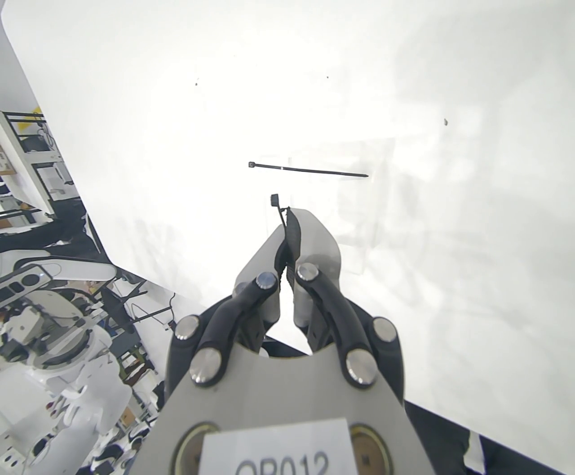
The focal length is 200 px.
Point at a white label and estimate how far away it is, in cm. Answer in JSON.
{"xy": [318, 447], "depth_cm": 4.4}
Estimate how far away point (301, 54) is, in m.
0.162
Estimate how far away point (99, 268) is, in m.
1.571
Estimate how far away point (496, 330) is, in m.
0.162
